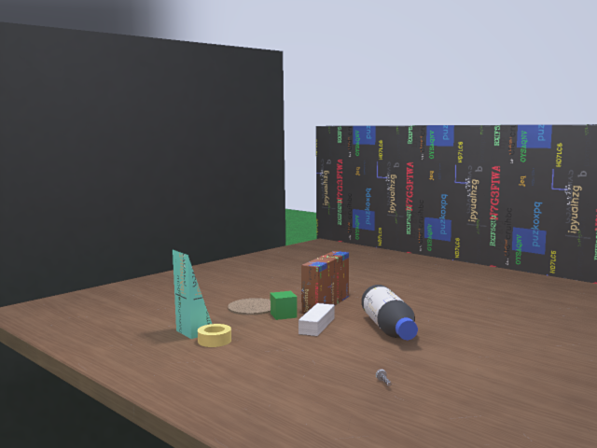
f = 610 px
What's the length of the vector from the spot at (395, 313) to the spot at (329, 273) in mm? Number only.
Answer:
194
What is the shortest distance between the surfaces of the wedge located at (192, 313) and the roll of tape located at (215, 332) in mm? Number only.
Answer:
6
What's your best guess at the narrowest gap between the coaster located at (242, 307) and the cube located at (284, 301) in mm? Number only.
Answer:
5
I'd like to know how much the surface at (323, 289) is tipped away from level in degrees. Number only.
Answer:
90
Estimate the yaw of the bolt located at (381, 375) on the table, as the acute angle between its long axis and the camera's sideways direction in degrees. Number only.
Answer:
77
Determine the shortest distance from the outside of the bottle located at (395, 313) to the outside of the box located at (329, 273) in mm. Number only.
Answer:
69
